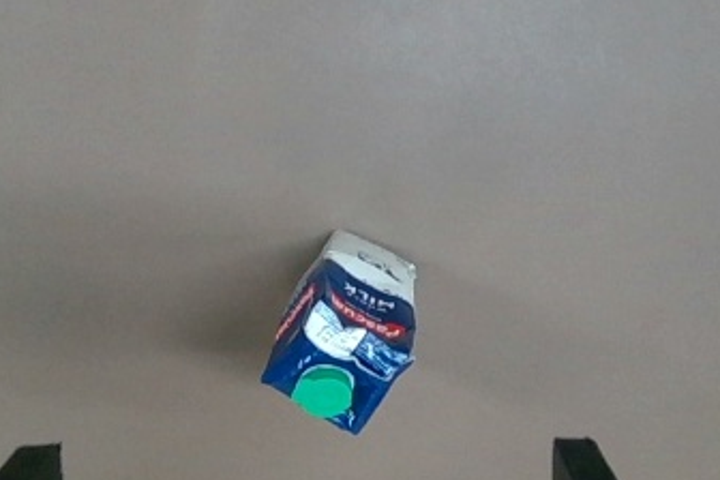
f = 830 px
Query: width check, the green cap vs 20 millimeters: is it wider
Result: Yes
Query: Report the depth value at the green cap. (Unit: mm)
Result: 480 millimeters
